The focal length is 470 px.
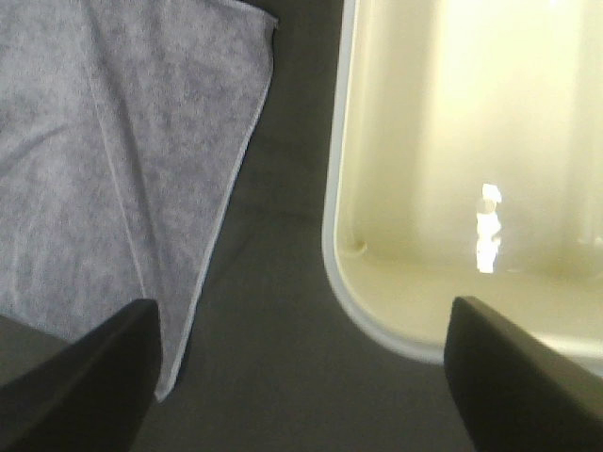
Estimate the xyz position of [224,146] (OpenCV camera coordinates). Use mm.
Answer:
(-66, -54, 406)

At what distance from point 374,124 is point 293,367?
0.216m

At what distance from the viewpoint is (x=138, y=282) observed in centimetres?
40.9

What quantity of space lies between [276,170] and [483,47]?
199 millimetres

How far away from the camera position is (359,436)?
393 mm

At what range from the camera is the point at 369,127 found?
1.300ft

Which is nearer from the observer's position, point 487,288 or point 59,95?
point 487,288

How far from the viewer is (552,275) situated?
381 mm

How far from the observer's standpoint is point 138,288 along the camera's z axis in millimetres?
409

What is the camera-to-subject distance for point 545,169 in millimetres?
386

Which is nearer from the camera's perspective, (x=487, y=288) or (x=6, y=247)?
(x=487, y=288)

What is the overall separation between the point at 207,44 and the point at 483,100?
9.36 inches

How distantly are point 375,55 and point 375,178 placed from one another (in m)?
0.103

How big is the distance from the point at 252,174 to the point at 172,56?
0.406 ft

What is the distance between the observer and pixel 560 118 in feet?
1.266

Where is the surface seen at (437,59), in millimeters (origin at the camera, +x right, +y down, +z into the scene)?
(113, -124, 394)

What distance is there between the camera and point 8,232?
0.419 metres

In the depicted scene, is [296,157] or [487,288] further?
[296,157]

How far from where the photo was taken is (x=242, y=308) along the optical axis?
40.2 centimetres

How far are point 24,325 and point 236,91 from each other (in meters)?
0.276

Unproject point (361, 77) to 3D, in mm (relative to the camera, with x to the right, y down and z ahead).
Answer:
(50, -111, 396)
